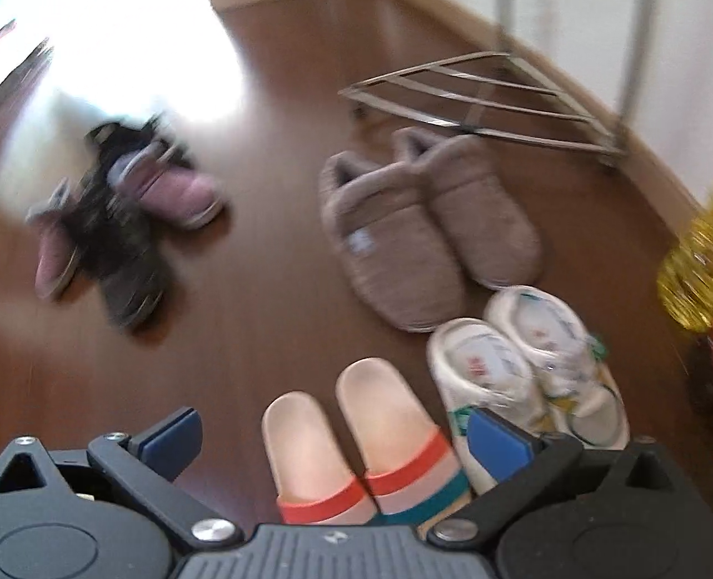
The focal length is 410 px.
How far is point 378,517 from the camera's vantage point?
0.38 m

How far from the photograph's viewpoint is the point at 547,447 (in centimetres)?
8.1

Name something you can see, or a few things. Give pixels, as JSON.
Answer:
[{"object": "metal rack", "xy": [490, 97]}]

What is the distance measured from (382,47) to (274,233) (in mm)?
629

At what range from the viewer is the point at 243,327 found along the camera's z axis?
0.56 metres

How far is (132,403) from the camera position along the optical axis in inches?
20.81

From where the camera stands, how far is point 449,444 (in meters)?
0.41

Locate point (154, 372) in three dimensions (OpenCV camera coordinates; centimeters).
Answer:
(-29.4, 11.8, 54.9)

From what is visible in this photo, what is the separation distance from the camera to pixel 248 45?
43.31 inches

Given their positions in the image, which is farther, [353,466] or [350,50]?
[350,50]

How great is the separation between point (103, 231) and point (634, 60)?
0.82 metres

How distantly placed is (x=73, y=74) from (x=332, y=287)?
2.01m

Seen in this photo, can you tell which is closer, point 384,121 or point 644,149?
point 644,149

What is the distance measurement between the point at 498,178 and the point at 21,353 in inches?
36.84

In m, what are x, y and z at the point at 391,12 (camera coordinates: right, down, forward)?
(0.116, -0.842, 1.062)

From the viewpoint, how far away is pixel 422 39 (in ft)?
3.04

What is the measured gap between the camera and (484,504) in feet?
0.21

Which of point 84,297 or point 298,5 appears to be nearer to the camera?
point 84,297
